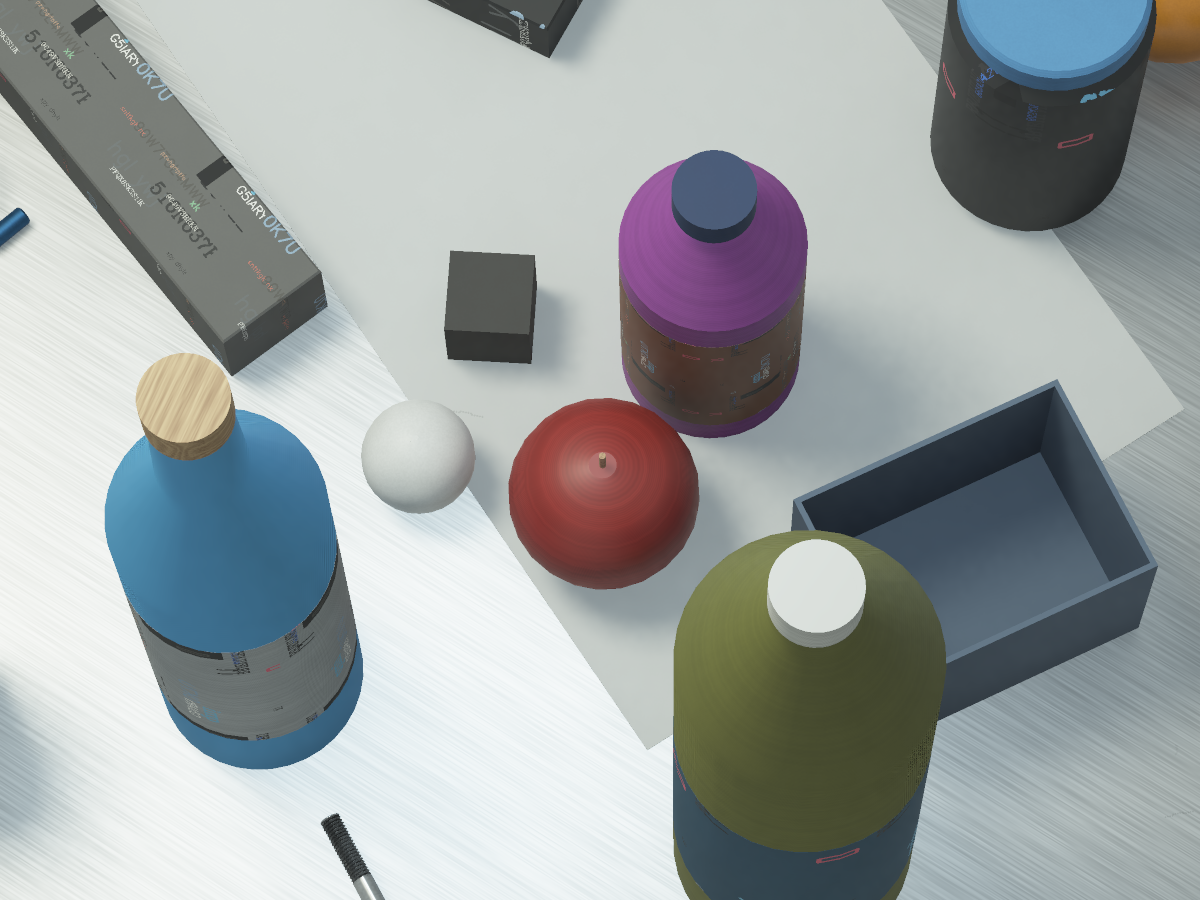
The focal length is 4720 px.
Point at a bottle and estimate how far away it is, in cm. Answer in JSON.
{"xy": [803, 721], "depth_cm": 148.3}
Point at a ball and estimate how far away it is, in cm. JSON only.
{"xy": [418, 456], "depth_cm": 174.5}
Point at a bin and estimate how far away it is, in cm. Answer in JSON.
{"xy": [1001, 540], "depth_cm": 177.2}
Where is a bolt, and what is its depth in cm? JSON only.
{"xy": [351, 858], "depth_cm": 172.7}
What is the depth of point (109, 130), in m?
1.79
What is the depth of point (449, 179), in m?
1.83
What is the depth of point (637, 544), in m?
1.72
